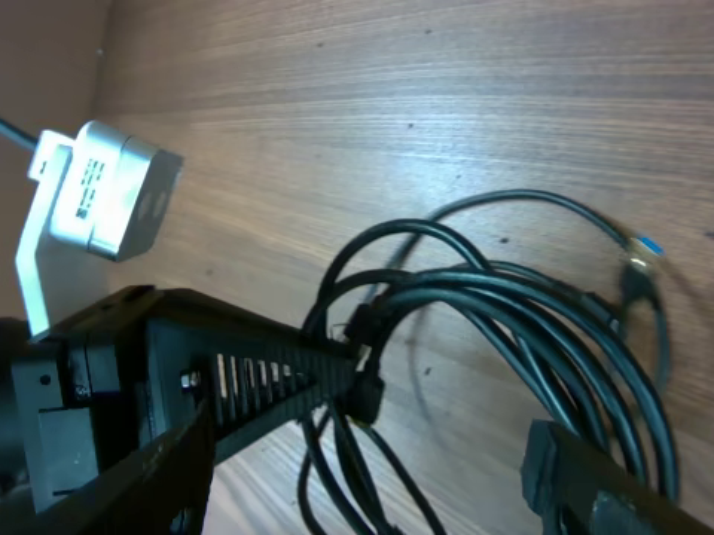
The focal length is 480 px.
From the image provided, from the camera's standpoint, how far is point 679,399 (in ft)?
0.79

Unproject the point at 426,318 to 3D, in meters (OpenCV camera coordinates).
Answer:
(0.050, 0.037, 0.344)

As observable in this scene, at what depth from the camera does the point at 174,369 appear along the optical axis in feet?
0.55

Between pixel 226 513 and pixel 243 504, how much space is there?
0.095 feet

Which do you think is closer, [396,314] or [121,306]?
[121,306]

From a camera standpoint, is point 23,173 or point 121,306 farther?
point 23,173

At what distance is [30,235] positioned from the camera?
0.519ft

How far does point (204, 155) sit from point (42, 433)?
0.45 metres

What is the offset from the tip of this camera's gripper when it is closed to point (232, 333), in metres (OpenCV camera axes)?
(-0.048, -0.011, 0.081)

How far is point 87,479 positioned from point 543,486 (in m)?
0.13

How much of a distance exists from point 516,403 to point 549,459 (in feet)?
0.75

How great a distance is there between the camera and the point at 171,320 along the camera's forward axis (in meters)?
0.17

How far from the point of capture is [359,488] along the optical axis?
203mm

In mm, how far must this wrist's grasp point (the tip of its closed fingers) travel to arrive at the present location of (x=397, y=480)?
285

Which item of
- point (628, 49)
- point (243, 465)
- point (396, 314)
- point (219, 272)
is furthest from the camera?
point (219, 272)

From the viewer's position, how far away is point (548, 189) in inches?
11.59

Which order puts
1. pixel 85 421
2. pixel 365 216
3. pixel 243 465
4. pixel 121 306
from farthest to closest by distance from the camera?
pixel 243 465
pixel 365 216
pixel 121 306
pixel 85 421

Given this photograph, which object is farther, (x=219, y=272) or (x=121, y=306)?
(x=219, y=272)

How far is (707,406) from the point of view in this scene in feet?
0.77

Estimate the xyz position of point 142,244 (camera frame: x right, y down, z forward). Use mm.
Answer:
(-79, -9, 180)

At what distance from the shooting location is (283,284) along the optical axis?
0.45m

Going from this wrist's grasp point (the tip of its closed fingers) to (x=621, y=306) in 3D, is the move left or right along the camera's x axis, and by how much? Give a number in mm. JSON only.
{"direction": "right", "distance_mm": 144}

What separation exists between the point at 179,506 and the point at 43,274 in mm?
116

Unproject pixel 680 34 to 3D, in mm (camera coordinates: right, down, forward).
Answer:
(176, -127, 252)

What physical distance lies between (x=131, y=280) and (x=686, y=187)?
0.62m

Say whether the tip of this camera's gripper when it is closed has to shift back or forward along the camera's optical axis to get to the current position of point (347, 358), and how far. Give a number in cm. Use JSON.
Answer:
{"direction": "forward", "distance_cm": 9.9}

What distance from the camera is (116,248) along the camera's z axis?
0.532 feet
